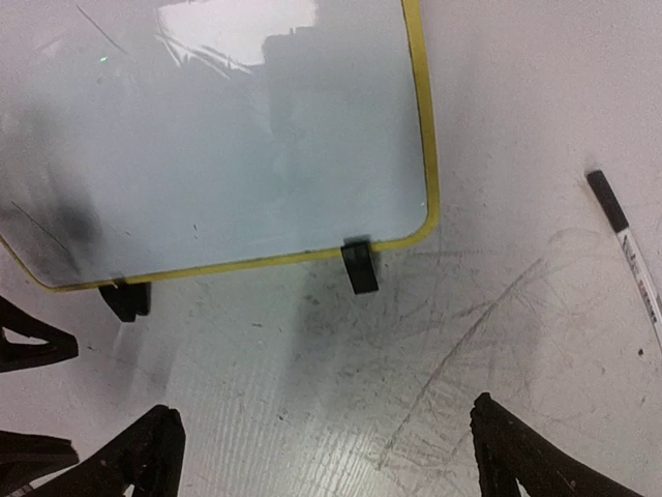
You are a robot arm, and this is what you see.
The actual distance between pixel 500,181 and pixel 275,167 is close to 138 mm.
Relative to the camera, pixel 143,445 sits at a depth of 73 mm.
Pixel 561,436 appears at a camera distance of 157 mm.
